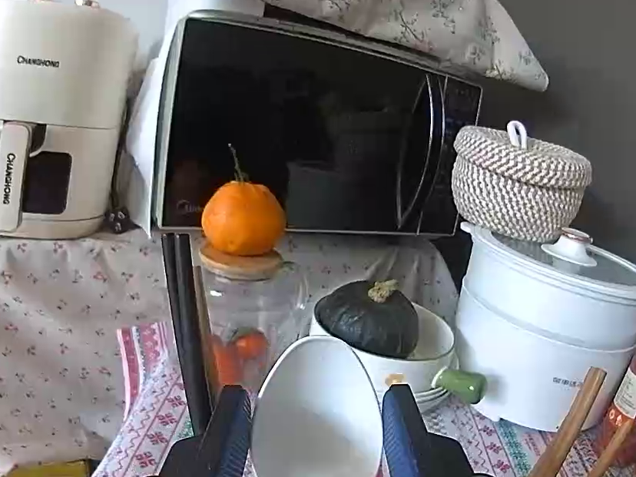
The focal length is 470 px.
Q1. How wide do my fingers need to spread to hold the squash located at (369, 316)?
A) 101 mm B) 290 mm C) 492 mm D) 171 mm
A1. A

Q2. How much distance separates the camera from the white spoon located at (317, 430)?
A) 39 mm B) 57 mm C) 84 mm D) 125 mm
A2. D

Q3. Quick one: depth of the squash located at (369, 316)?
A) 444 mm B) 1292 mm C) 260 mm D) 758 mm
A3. A

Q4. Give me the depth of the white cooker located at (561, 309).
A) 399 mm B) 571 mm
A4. A

